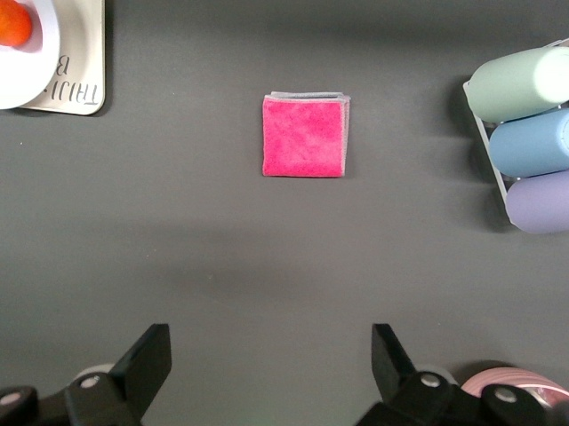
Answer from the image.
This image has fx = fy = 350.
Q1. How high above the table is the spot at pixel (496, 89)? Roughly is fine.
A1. Measured up from the table, the spot at pixel (496, 89) is at 9cm.

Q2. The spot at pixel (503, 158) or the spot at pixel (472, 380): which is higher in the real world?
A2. Of the spot at pixel (503, 158) and the spot at pixel (472, 380), the spot at pixel (503, 158) is higher.

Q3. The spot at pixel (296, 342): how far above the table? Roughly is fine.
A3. The spot at pixel (296, 342) is 0cm above the table.

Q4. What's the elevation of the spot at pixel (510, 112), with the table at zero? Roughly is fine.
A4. Relative to the table, the height of the spot at pixel (510, 112) is 8cm.

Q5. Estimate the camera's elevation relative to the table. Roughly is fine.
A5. The camera is 53cm above the table.

